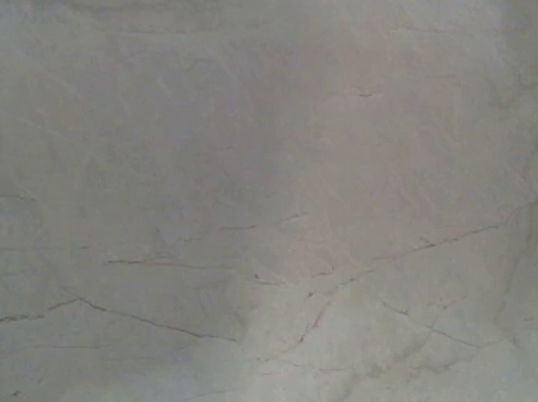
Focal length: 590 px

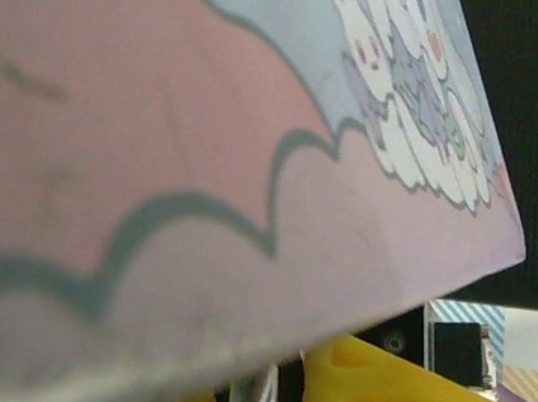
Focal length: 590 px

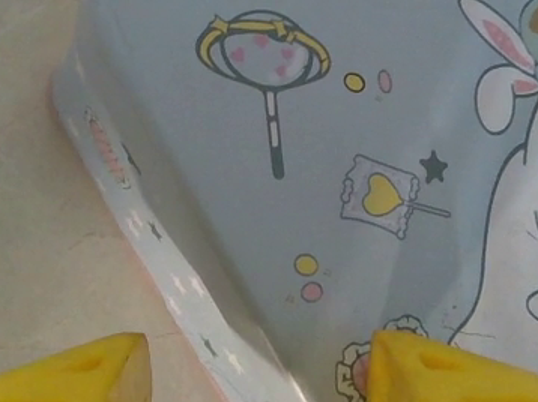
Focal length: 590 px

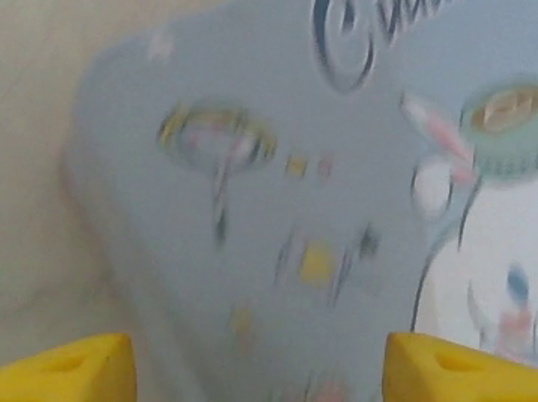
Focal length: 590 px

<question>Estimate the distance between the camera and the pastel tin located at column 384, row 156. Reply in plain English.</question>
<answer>0.121 m from the camera.</answer>
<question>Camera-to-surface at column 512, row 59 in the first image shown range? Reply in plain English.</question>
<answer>0.378 m, roughly.</answer>
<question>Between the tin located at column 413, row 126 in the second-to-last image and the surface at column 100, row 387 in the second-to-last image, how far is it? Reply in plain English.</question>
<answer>Looks like 0.067 m.</answer>
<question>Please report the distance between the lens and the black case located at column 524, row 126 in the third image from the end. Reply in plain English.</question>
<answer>I'd say 0.464 m.</answer>
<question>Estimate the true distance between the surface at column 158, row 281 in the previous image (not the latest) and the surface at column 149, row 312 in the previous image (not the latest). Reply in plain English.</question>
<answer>It's about 0.012 m.</answer>
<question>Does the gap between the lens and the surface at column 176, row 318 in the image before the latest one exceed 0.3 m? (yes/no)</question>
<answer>no</answer>
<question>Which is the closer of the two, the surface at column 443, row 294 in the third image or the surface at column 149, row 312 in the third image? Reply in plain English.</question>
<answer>The surface at column 443, row 294 in the third image is closer to the camera.</answer>
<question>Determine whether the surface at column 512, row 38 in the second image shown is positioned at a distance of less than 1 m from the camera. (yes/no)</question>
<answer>yes</answer>
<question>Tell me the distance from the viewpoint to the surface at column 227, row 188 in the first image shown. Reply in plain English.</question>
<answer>Roughly 0.239 m.</answer>
